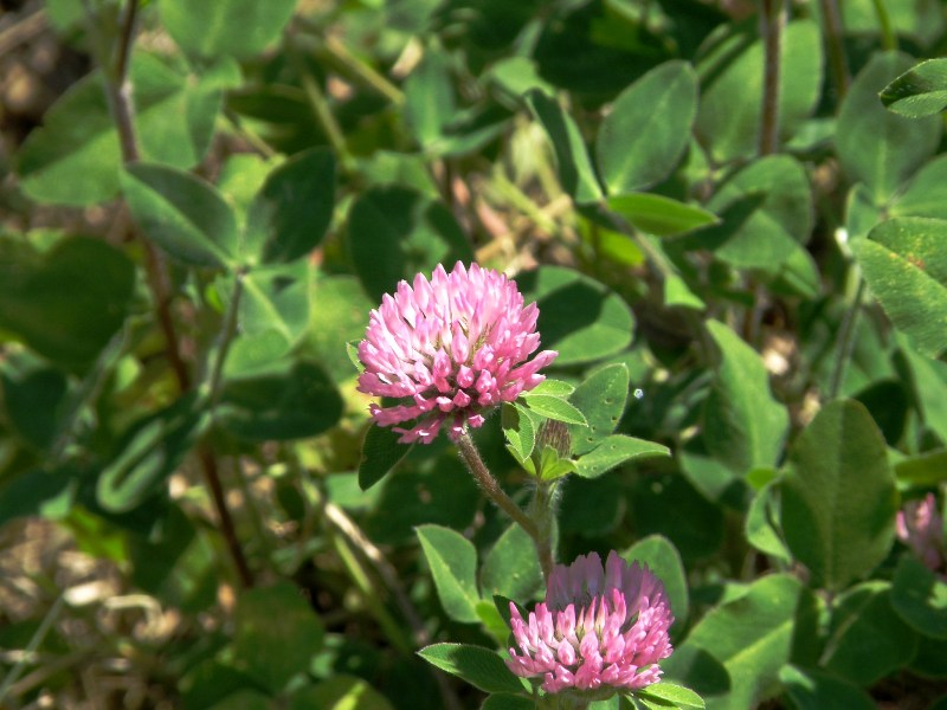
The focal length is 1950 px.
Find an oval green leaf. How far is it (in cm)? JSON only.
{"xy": [838, 495], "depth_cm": 31.9}
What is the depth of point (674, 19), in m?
0.422
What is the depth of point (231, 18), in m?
0.396
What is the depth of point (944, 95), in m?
0.273
